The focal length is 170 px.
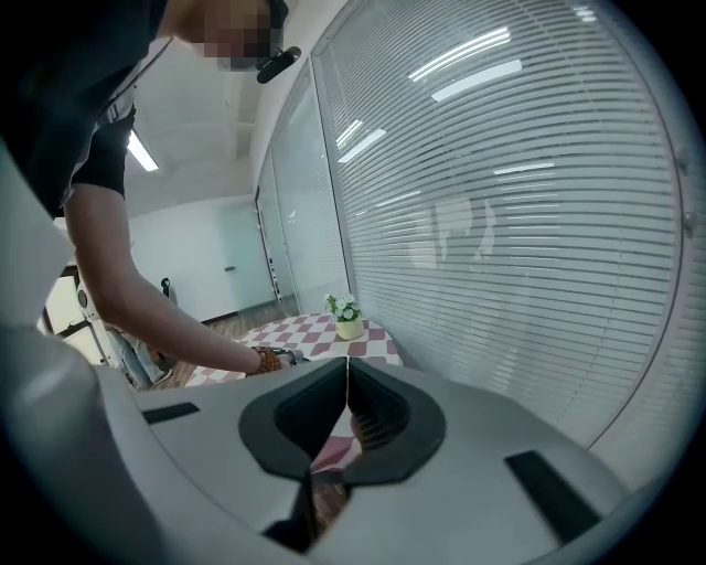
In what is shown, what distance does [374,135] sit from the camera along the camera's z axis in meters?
0.495

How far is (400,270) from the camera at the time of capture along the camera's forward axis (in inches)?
23.28

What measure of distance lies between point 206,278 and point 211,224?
3.639 ft

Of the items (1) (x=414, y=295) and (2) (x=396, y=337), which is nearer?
(1) (x=414, y=295)

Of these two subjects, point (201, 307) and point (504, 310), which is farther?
point (201, 307)

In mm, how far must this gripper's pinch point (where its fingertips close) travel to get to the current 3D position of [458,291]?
445

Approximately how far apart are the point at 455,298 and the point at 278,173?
1.808 m

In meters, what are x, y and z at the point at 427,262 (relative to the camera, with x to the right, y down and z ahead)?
(0.234, -0.053, 0.490)

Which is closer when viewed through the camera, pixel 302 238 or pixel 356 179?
pixel 356 179

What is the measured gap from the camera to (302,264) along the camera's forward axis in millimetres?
1391

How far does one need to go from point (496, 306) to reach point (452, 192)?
1.023ft

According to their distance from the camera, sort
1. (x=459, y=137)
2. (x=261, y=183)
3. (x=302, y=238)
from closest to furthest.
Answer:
(x=459, y=137), (x=302, y=238), (x=261, y=183)

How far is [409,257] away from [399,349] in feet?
1.354

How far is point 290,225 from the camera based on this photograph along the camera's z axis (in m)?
1.436

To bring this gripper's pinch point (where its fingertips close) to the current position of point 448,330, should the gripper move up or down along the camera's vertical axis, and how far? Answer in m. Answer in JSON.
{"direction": "down", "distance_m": 0.111}

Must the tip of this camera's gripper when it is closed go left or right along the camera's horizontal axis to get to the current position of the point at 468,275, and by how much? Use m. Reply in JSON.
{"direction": "right", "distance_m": 0.317}

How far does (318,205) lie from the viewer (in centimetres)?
92.1

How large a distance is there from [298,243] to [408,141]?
1.150 metres

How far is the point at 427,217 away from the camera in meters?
0.450

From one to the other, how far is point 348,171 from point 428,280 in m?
0.574

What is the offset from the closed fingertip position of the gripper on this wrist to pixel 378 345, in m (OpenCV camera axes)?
(0.105, 0.189, 0.470)

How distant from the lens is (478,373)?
40.2cm

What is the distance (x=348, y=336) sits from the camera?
0.639m

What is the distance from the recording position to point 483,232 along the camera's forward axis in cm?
33.3

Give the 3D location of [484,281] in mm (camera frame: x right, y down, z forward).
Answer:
(337, 7, 359)

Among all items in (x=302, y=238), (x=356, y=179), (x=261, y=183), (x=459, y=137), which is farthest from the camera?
(x=261, y=183)

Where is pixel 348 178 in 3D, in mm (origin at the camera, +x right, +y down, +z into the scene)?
(-17, -452, 682)
